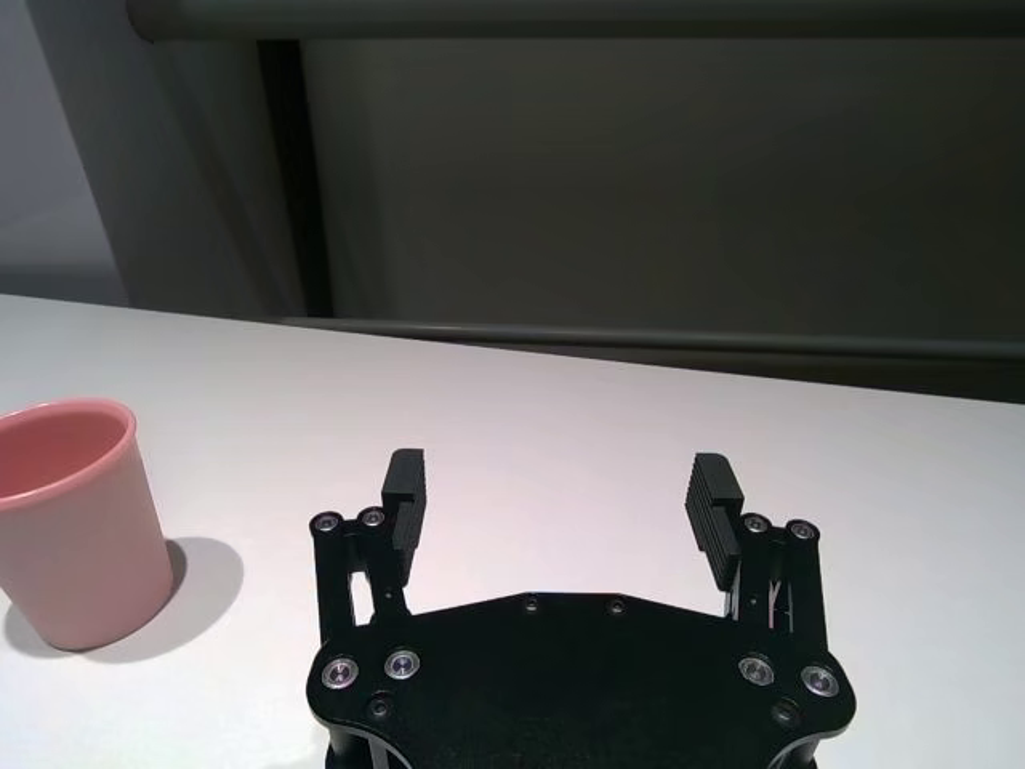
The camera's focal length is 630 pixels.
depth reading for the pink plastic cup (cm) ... 22.1
